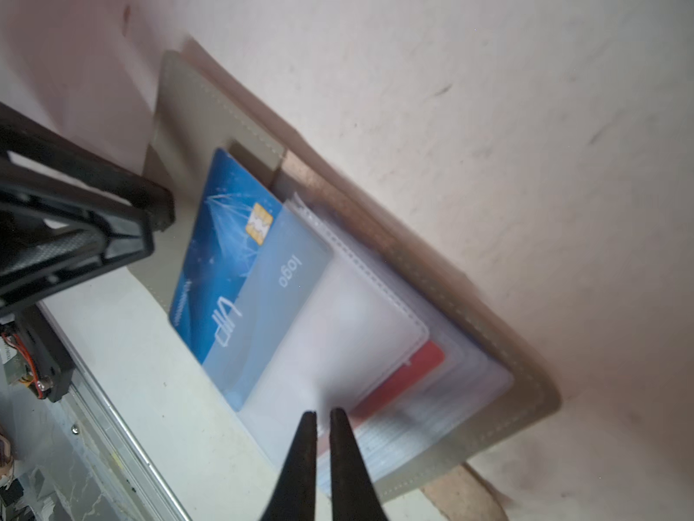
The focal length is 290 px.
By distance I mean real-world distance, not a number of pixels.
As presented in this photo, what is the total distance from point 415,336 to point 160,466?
9.19 inches

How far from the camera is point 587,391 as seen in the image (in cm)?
8.0

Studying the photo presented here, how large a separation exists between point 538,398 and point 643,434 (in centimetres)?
2.2

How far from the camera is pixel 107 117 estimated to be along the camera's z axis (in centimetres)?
12.7

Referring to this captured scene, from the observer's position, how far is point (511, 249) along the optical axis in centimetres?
7.7

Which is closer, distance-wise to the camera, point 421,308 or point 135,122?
point 421,308

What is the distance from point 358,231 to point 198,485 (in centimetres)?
20.7

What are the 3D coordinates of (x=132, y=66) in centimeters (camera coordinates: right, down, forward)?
(-8.8, -7.4, 11.2)

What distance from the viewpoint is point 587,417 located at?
0.08 m

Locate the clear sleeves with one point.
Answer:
(351, 316)

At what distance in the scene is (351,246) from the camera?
8.8 centimetres

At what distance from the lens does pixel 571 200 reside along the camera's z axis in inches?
2.71

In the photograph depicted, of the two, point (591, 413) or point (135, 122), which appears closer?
point (591, 413)

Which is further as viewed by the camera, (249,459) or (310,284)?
(249,459)

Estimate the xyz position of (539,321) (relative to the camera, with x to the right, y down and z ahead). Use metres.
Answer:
(0.049, 0.015, 0.079)

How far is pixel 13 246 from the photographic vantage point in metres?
0.09

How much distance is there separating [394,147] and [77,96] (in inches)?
6.31

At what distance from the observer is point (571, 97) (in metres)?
0.06
